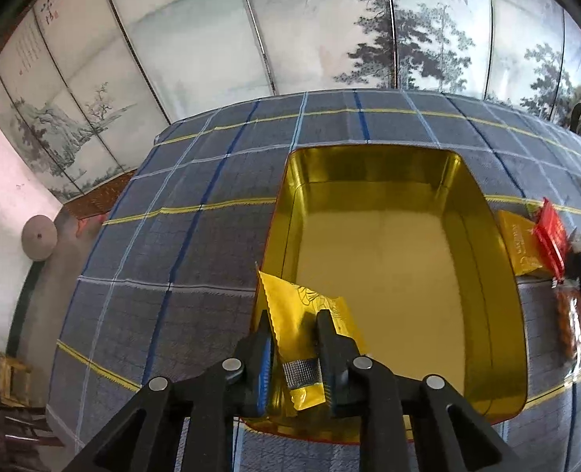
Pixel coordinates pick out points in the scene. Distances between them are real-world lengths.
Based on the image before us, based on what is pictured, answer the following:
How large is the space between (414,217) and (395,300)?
0.296ft

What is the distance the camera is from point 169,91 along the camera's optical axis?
0.825m

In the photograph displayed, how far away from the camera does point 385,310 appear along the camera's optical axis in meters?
0.170

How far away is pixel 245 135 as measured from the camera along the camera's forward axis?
382 mm

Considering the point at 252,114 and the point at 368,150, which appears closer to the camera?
the point at 368,150

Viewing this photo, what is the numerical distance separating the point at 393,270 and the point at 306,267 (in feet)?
0.244

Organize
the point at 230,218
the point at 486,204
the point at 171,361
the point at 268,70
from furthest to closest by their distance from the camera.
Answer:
the point at 268,70
the point at 230,218
the point at 171,361
the point at 486,204

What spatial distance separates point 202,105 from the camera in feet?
2.985

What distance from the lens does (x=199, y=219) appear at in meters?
0.276

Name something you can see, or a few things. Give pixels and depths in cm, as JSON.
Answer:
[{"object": "gold-lined tin", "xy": [373, 166], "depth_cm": 23.4}, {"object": "yellow snack packet", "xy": [306, 315], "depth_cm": 10.8}]

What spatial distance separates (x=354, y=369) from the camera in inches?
2.64

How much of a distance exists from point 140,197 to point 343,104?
39.1cm

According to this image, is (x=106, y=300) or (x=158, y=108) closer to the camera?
(x=106, y=300)

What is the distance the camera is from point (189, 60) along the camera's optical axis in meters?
0.729

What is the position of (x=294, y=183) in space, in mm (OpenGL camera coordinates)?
(3, 53, -241)

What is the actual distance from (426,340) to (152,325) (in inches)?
9.62

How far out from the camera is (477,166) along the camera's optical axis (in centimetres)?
24.4

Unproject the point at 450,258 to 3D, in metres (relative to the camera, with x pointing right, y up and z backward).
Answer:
(0.142, -0.017, -0.182)
